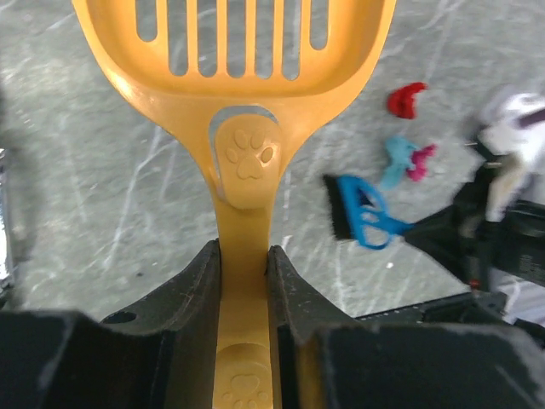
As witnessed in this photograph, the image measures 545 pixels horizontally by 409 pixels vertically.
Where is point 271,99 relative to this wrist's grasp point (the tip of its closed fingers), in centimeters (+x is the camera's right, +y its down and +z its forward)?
(0.9, -5.3, -2.6)

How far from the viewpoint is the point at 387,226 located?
401mm

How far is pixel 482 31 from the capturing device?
0.49m

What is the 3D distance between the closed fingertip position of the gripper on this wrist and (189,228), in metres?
0.25

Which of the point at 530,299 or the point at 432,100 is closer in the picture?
the point at 432,100

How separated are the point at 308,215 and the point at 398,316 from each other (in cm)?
24.5

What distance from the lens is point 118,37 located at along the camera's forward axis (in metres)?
0.12

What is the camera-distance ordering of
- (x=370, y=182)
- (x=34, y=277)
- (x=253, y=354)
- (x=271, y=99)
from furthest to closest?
(x=370, y=182), (x=34, y=277), (x=253, y=354), (x=271, y=99)

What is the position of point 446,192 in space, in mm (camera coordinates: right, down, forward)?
(252, -17, 538)

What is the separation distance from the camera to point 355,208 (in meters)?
0.42

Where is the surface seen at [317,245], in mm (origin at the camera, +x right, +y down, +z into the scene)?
(56, 52, 461)

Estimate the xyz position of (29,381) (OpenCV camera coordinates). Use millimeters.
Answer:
(-23, 17, 34)

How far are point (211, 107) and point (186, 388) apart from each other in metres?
0.08

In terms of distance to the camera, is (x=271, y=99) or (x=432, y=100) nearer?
(x=271, y=99)

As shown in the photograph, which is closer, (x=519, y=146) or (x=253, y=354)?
(x=253, y=354)

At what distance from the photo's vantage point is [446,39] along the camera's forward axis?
18.41 inches

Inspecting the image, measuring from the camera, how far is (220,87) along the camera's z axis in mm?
128

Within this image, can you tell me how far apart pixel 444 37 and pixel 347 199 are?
9.68 inches

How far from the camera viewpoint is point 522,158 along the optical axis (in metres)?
0.23

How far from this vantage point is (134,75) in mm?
119

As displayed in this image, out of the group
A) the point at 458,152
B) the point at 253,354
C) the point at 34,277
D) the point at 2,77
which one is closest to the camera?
the point at 253,354

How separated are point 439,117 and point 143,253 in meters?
0.41

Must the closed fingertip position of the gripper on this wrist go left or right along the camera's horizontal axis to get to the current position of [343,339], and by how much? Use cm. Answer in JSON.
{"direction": "right", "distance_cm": 1.7}

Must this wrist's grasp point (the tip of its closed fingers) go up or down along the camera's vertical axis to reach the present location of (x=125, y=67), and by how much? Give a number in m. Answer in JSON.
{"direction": "up", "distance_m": 0.063}

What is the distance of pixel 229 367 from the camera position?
0.14 m

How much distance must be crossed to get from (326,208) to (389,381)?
425mm

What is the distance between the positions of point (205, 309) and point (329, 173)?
0.36 metres
